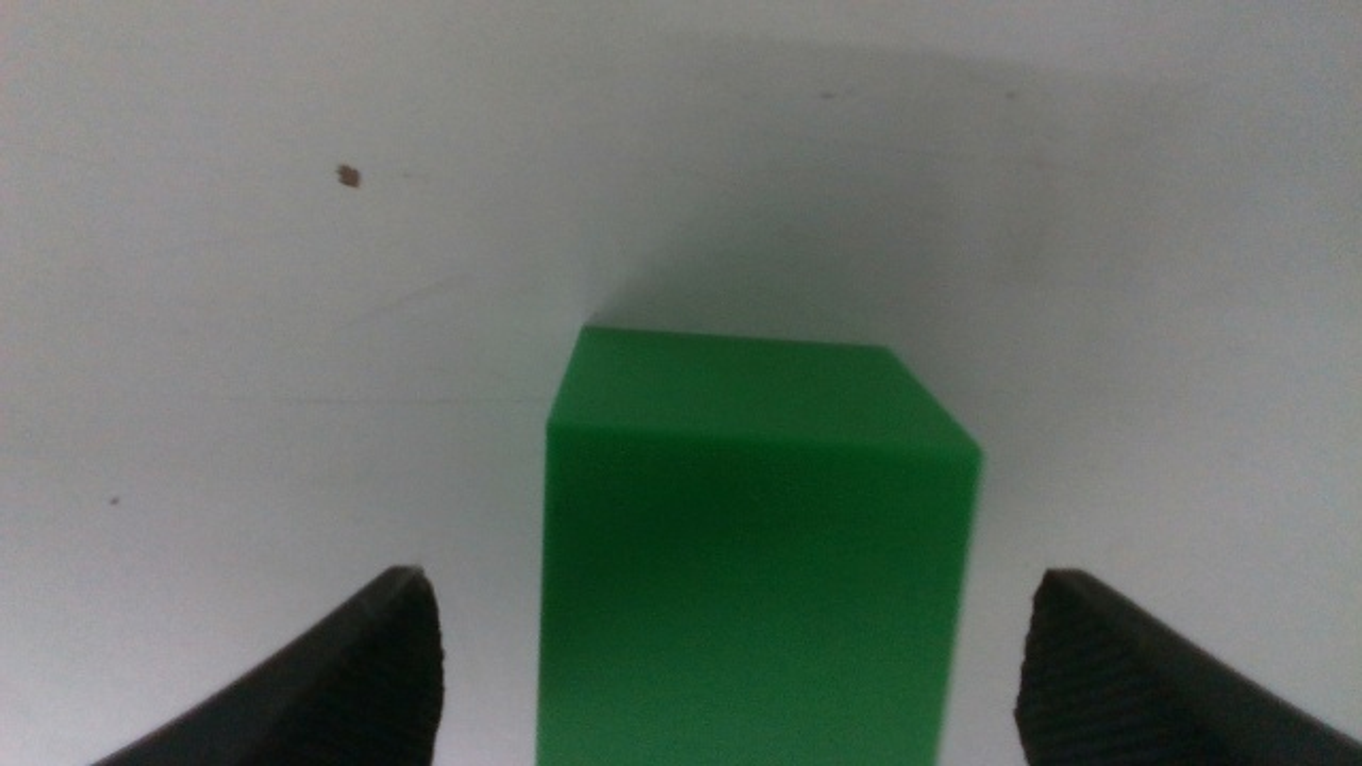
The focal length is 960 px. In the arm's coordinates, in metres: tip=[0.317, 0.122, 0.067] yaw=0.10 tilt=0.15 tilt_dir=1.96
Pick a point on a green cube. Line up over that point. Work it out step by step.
Green cube: pixel (756, 543)
Going straight down, the gripper lands at: (734, 628)
Offset right in the picture ≈ 0.002 m
Offset up in the picture ≈ 0.011 m
Picture right, in the arm's axes = (cos(yaw), sin(yaw)) = (cos(0.10), sin(0.10)) = (0.995, 0.100)
Picture up, in the arm's axes = (-sin(yaw), cos(yaw)) = (-0.100, 0.995)
Move = offset right * picture right + offset up * picture up = 0.002 * (0.995, 0.100) + 0.011 * (-0.100, 0.995) = (0.001, 0.011) m
New position = tip + move = (0.317, 0.122) + (0.001, 0.011) = (0.318, 0.133) m
Distance to move = sqrt(0.001^2 + 0.011^2) = 0.011 m
Lined up before moving (within 0.02 m)? 0.011 < 0.02, so yes
